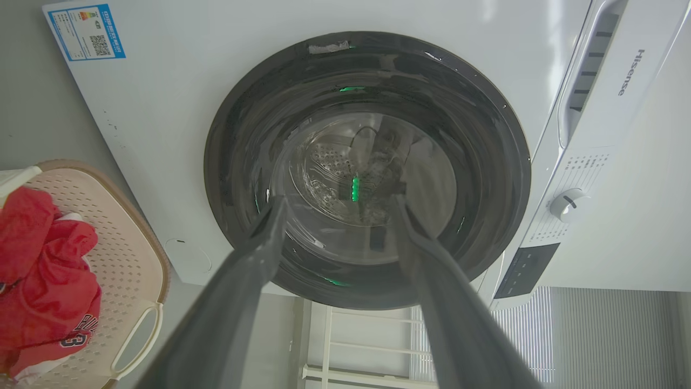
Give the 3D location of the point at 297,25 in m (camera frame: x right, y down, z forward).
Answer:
(-0.056, -0.197, 0.324)

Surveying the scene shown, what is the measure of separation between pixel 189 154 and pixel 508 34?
501 millimetres

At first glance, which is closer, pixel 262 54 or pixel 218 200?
pixel 262 54

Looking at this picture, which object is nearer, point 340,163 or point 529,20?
point 529,20

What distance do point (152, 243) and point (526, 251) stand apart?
26.21 inches

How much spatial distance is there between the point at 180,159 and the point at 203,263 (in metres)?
0.288

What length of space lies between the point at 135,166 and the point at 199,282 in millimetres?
342

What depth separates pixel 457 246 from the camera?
450mm

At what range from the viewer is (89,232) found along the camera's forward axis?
0.389 meters

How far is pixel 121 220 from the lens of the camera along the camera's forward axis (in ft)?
1.325

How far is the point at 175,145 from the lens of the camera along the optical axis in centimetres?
45.4

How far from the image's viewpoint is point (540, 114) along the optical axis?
1.139 ft

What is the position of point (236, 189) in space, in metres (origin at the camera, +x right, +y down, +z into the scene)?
(-0.180, 0.006, 0.446)

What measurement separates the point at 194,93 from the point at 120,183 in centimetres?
29.2

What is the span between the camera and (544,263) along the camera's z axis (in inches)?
20.43

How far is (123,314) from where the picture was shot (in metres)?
0.433

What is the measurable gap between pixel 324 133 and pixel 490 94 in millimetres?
239

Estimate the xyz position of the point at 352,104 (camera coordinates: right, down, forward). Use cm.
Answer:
(1.2, -11.2, 36.2)

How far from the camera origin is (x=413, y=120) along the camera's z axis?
14.48 inches

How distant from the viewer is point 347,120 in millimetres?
405
